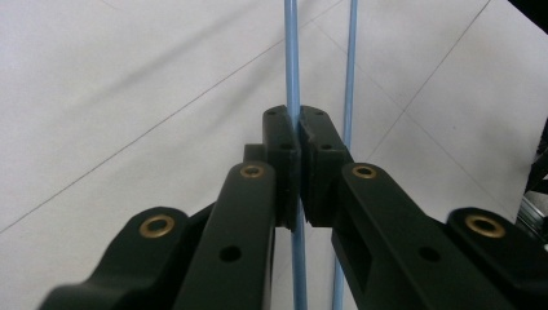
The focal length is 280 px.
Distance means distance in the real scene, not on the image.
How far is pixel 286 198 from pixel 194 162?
0.206 feet

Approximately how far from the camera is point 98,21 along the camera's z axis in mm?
148

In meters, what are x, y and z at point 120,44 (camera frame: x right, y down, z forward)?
(-0.081, -0.059, 0.147)

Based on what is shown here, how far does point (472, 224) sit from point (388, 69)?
0.564 ft

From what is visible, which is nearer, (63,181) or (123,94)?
(63,181)

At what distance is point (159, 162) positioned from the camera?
0.433ft

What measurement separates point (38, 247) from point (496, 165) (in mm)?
277

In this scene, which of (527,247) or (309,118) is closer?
(527,247)

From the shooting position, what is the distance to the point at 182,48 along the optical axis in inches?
6.25

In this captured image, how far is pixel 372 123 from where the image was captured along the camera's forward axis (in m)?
0.184

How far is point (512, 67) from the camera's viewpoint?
0.861 ft

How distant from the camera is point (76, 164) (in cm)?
12.0

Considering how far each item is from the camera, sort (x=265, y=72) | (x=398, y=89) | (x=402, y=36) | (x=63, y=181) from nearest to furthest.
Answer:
(x=63, y=181)
(x=265, y=72)
(x=398, y=89)
(x=402, y=36)

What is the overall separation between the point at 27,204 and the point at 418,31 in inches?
11.17

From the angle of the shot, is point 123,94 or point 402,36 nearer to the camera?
point 123,94

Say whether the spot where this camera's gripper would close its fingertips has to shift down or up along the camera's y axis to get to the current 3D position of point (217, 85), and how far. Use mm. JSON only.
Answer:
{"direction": "up", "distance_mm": 34}

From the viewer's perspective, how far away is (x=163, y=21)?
161mm

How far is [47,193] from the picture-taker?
11.3 centimetres

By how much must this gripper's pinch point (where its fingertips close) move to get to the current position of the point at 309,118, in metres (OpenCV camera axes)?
(0.009, -0.010, 0.003)

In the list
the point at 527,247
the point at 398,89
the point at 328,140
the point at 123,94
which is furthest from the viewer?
the point at 398,89

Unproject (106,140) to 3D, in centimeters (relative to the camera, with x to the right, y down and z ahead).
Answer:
(-7.7, -0.7, 12.8)

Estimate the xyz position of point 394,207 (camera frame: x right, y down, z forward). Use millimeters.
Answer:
(28, 12, 65)

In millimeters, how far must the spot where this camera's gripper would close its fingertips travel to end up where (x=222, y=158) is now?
47

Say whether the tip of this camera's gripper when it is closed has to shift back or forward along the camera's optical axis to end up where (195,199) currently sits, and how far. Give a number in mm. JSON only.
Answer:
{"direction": "forward", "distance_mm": 23}

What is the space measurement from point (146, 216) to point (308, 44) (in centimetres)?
16.4

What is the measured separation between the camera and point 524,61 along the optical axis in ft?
0.897

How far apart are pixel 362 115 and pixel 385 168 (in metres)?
0.038
